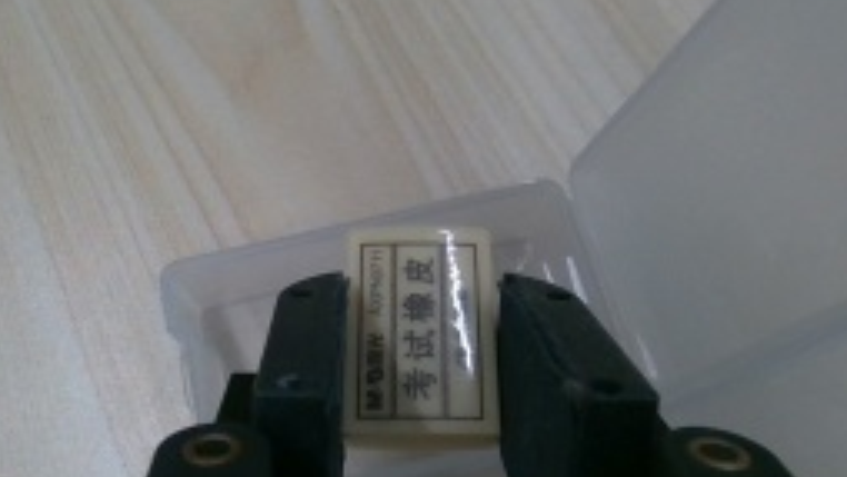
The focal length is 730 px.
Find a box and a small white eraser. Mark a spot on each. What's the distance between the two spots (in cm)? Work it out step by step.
Box: at (795, 228), depth ≈ 8.7 cm
Small white eraser: at (421, 318), depth ≈ 9.3 cm
Gap across the image ≈ 4.6 cm
Depth gap = 9.3 - 8.7 = 0.6 cm
Total distance = √(gap across the image² + depth gap²) = √(4.6² + 0.6²) = 4.6 cm
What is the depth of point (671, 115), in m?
0.111
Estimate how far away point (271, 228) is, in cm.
14.8
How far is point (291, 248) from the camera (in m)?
0.146
